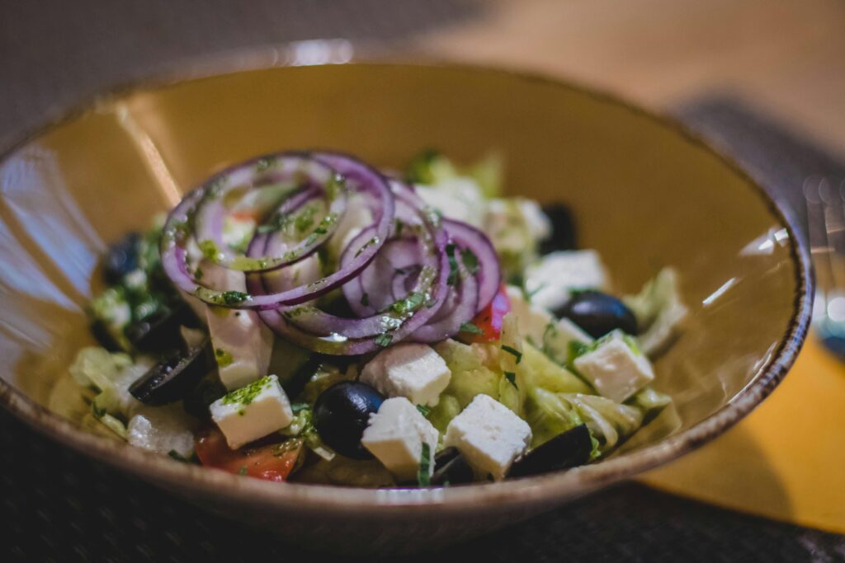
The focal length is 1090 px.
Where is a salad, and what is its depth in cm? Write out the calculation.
Pixel: (371, 328)
Edge pixels: (92, 323), (675, 333)
Apparent size = sqrt((675 - 92)^2 + (333 - 323)^2) = 583 px
Physical size ≈ 14.6 cm
Distance from the camera = focal length * physical size / apparent size = 1090 * 14.6 / 583 = 27.3 cm
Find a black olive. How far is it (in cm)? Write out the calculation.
Pixel: (556, 453)
Edge pixels: (507, 474), (591, 438)
Apparent size = sqrt((591 - 507)^2 + (474 - 438)^2) = 91 px
Physical size ≈ 2.0 cm
Distance from the camera = focal length * physical size / apparent size = 1090 * 2.0 / 91 = 24.0 cm
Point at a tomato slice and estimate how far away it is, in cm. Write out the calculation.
Pixel: (249, 456)
Edge pixels: (195, 448), (298, 463)
Apparent size = sqrt((298 - 195)^2 + (463 - 448)^2) = 104 px
Physical size ≈ 2.4 cm
Distance from the camera = focal length * physical size / apparent size = 1090 * 2.4 / 104 = 25.2 cm
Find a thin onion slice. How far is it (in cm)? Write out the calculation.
Pixel: (304, 291)
Edge pixels: (167, 273), (393, 197)
Apparent size = sqrt((393 - 167)^2 + (273 - 197)^2) = 238 px
Physical size ≈ 6.0 cm
Distance from the camera = focal length * physical size / apparent size = 1090 * 6.0 / 238 = 27.5 cm
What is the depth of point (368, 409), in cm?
25.1
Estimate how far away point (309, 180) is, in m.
0.296
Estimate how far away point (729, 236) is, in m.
0.305
